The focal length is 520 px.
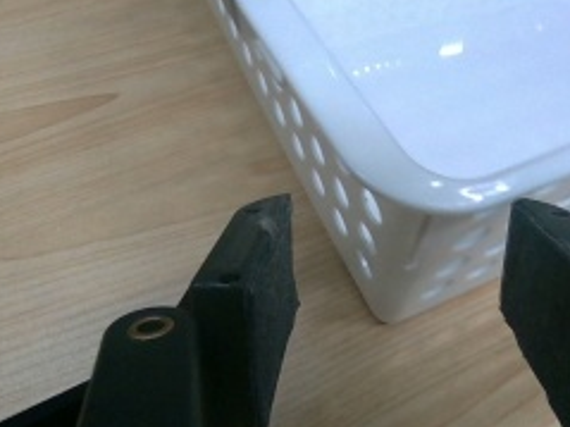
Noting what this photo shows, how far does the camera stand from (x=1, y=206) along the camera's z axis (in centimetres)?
18.1

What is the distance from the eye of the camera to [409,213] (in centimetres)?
10.3

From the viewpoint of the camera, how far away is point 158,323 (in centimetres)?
7.4

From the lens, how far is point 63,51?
219 mm

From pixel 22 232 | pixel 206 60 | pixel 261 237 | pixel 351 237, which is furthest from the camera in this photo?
pixel 206 60

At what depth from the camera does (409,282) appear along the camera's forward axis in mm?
120

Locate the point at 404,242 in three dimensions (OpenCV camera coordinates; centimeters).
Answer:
(2.6, 0.6, 11.2)

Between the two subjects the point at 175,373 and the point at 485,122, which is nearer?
the point at 175,373

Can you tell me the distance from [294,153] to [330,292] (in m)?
0.05

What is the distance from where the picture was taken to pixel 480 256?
126 millimetres

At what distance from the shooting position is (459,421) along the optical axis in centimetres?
13.9

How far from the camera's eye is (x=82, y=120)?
200mm

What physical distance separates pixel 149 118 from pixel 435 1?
0.458ft

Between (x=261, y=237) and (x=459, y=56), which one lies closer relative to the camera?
(x=261, y=237)

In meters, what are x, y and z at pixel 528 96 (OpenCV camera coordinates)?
(0.100, -0.048, 0.203)

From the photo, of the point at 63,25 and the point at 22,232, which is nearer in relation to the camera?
the point at 22,232

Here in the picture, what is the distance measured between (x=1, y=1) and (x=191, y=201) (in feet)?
0.44

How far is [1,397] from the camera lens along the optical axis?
0.15 meters

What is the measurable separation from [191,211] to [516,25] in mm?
168

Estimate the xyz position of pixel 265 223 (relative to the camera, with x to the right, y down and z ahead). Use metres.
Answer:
(-0.003, 0.002, 0.095)

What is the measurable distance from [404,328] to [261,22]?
9.5cm

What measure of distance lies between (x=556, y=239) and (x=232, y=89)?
0.498 ft

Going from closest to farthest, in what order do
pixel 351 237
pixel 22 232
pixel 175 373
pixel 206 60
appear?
pixel 175 373 → pixel 351 237 → pixel 22 232 → pixel 206 60
